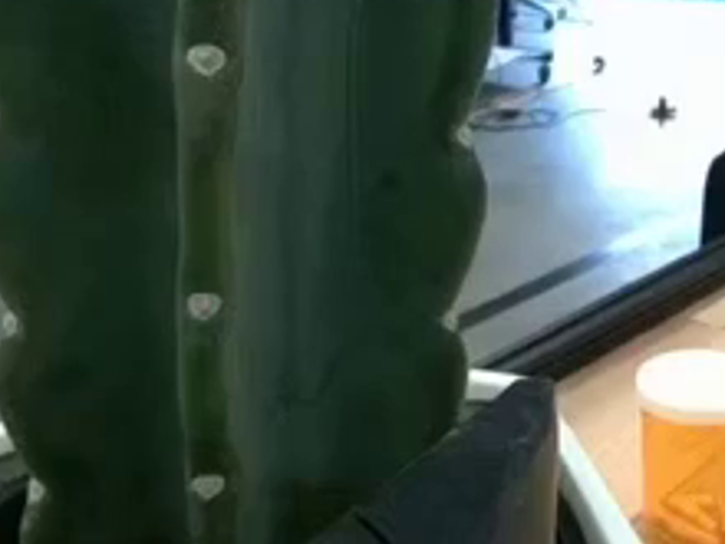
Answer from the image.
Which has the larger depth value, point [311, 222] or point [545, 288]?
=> point [545, 288]
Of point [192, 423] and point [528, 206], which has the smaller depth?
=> point [192, 423]
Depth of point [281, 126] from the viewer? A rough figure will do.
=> 138 millimeters
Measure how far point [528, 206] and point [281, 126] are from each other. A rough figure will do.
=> 3160 millimeters
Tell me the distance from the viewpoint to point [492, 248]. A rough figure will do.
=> 2953 millimeters
